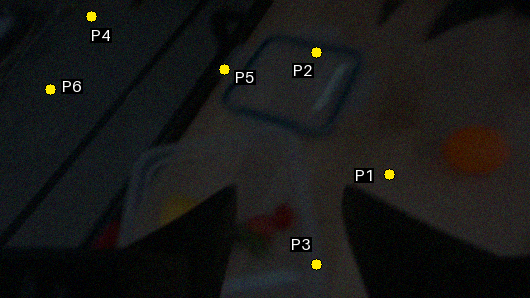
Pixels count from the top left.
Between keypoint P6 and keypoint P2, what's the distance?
Approximately 90 in

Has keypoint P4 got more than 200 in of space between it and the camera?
No

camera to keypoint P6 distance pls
Approximately 76 in

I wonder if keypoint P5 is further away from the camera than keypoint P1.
Yes

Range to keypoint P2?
Approximately 16 in

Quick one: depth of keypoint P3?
Approximately 8 in

